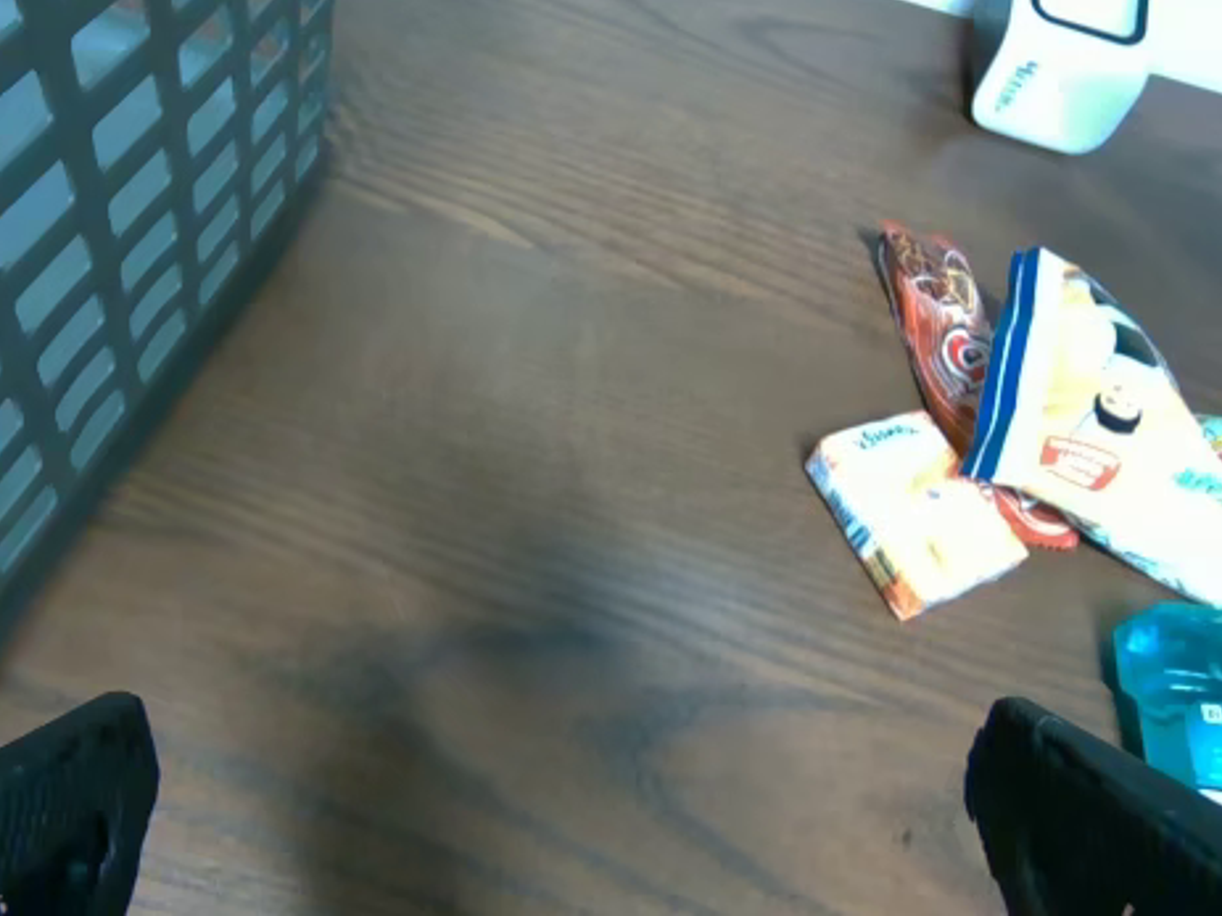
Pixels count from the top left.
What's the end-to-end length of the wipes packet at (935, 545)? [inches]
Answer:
2.9
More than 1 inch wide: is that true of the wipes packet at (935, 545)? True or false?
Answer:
true
